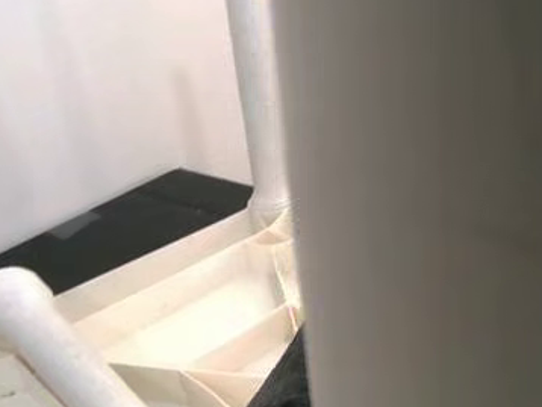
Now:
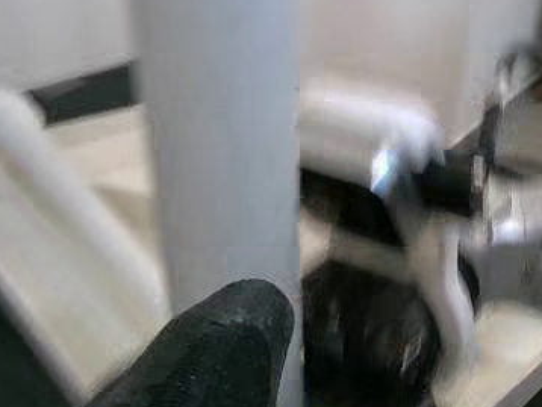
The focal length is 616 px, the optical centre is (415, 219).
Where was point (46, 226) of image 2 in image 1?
out of view
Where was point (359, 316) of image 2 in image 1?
out of view
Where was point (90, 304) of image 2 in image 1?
out of view
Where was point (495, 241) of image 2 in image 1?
out of view
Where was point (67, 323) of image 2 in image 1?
out of view
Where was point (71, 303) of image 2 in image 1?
out of view
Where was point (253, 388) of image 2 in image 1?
on the gripper
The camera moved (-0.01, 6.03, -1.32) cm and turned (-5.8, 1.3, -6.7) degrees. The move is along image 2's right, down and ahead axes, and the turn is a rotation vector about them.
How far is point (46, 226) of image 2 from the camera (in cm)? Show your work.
In image 1: out of view, so can't triangulate
Estimated depth ≈ 44.6 cm
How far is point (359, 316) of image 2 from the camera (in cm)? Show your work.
In image 1: out of view, so can't triangulate
Estimated depth ≈ 20.4 cm
